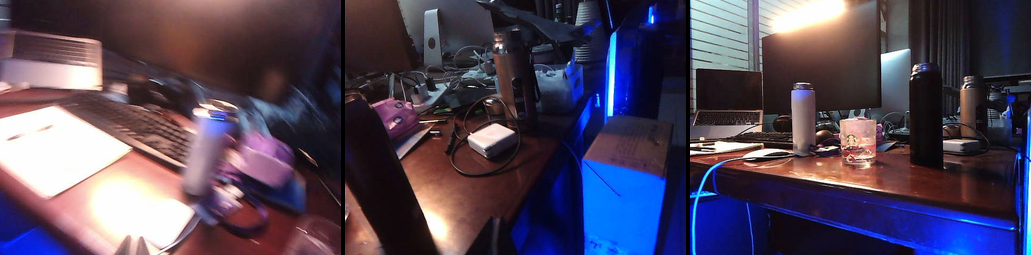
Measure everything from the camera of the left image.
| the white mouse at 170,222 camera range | 48.1 cm |
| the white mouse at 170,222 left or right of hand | Right |
